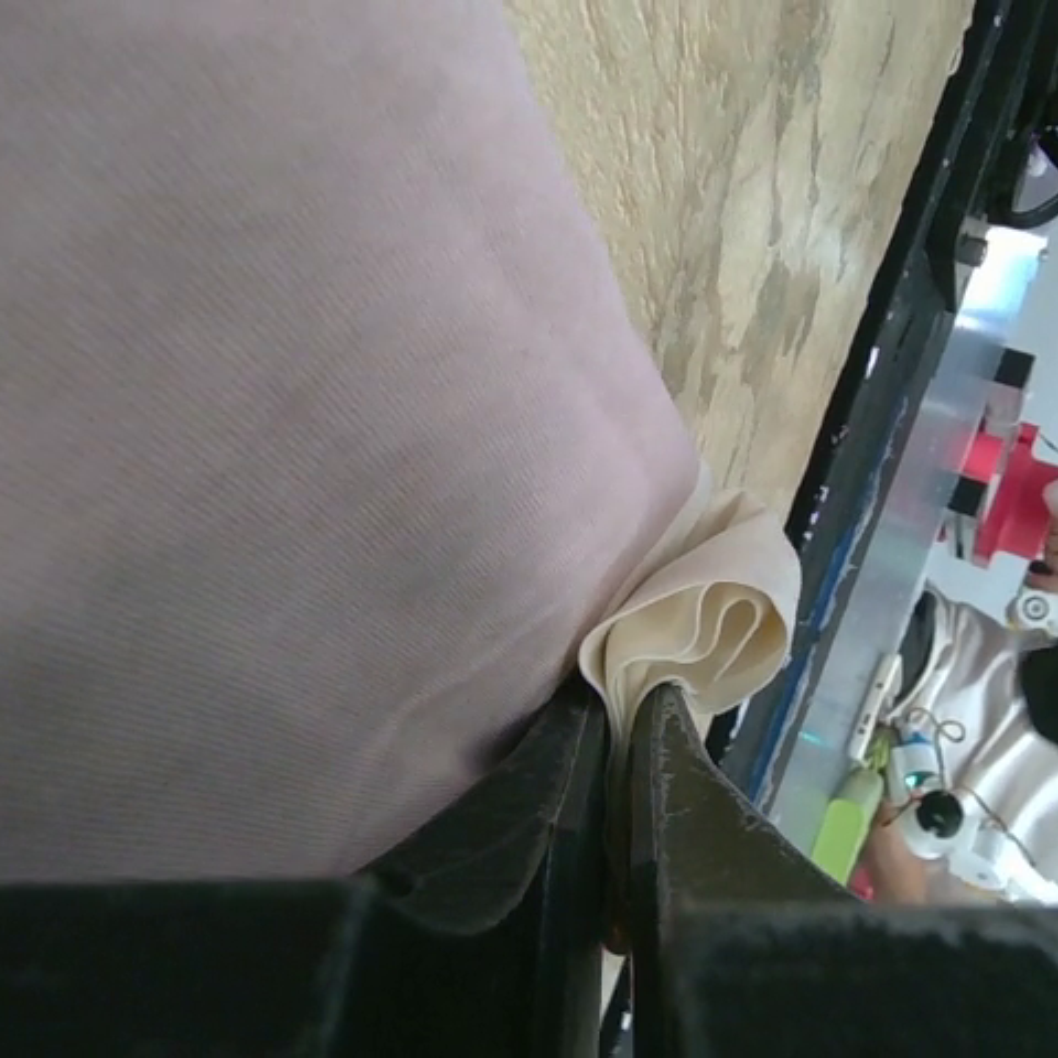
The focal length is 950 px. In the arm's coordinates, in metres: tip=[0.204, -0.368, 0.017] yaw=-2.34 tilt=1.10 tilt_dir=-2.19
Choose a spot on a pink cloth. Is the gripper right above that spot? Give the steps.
Pink cloth: at (217, 463)
Spot straight below the gripper: (618, 687)
Offset right in the picture ≈ -0.050 m
Offset up in the picture ≈ 0.073 m
Picture right, in the arm's axes = (cos(yaw), sin(yaw)) = (cos(-2.34), sin(-2.34)) = (-0.696, -0.718)
Picture up, in the arm's axes = (-sin(yaw), cos(yaw)) = (0.718, -0.696)
Move = offset right × picture right + offset up × picture up = -0.050 × (-0.696, -0.718) + 0.073 × (0.718, -0.696) = (0.087, -0.015) m
Target = tip + move = (0.204, -0.368) + (0.087, -0.015) = (0.291, -0.383) m
Distance to move = √(0.087² + (-0.015)²) = 0.088 m
Lined up (within 0.02 m)? 0.088 ≥ 0.02, so no
